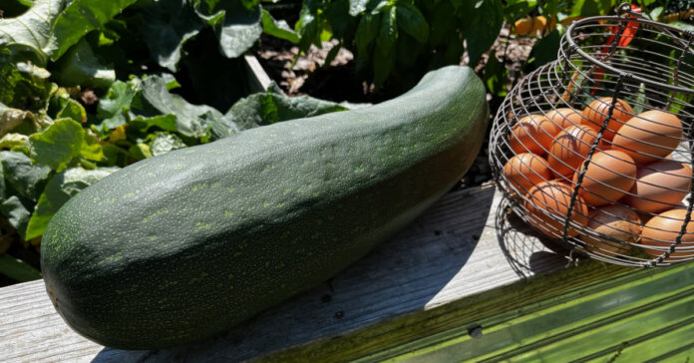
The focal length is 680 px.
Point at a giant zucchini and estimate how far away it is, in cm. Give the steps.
Position in the image: (253, 215)
Opposite edges: (53, 299), (487, 117)
Size in the image = √((487 - 53)² + (299 - 117)²) = 471 px
Actual size ≈ 34.1 cm
Distance from the camera = focal length · actual size / size in the image = 680 · 34.1 / 471 = 49.2 cm
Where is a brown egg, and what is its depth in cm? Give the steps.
Position in the image: (649, 136)
Opposite edges: (612, 147), (681, 126)
Size in the image = √((681 - 612)² + (147 - 126)²) = 72 px
Actual size ≈ 5.8 cm
Distance from the camera = focal length · actual size / size in the image = 680 · 5.8 / 72 = 54.8 cm
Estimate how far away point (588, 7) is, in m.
0.78
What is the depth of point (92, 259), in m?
0.46
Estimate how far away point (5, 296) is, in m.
0.56
